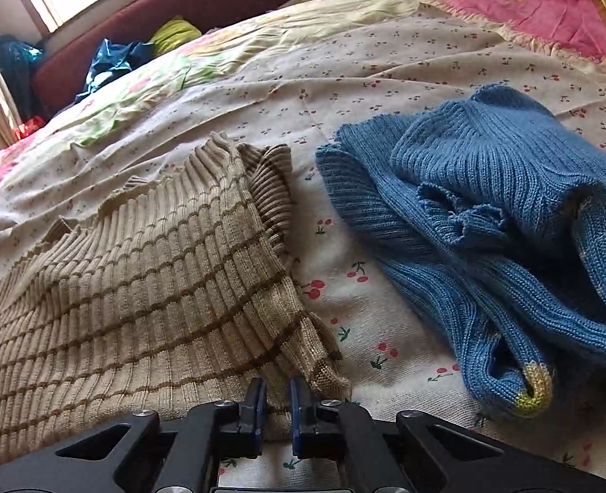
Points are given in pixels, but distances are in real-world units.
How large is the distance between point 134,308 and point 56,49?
244.2cm

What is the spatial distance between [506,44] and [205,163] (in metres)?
0.40

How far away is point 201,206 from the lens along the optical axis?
0.788 feet

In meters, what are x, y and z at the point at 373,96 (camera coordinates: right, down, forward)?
(0.070, -0.152, 0.349)

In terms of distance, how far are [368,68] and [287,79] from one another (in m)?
0.10

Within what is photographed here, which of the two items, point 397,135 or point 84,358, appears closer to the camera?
point 84,358

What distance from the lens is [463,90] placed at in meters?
0.34

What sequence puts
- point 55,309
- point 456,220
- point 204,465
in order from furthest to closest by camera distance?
point 55,309, point 456,220, point 204,465

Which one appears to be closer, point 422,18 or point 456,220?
point 456,220

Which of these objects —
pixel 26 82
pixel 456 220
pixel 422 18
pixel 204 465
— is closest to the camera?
pixel 204 465

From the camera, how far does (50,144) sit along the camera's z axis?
0.70 metres

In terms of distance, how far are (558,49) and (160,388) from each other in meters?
0.50

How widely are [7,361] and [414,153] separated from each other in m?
0.31

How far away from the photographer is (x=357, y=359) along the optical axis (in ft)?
0.54

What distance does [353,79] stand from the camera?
1.238 feet

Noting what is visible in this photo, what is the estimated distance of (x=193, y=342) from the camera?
0.584 ft

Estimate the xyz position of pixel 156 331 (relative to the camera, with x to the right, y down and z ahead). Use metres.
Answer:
(-0.079, 0.044, 0.187)

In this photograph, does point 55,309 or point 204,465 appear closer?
point 204,465

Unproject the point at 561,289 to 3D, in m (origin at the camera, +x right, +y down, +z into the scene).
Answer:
(0.090, 0.011, 0.106)

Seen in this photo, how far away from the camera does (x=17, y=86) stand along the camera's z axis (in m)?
1.65

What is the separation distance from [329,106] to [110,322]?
28.3 centimetres

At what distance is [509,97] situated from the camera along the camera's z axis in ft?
0.76

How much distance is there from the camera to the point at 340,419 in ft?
0.28
